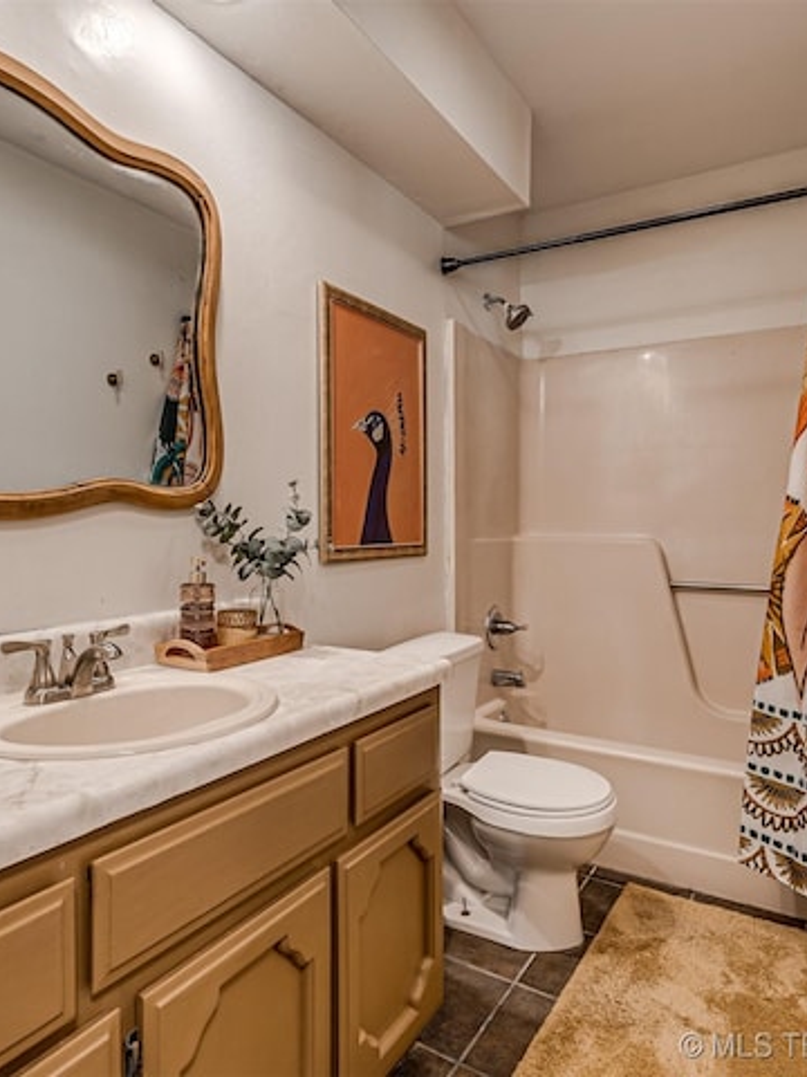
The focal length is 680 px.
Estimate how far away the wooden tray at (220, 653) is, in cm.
142.8
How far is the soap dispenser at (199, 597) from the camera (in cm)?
147.5
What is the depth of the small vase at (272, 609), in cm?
172.4
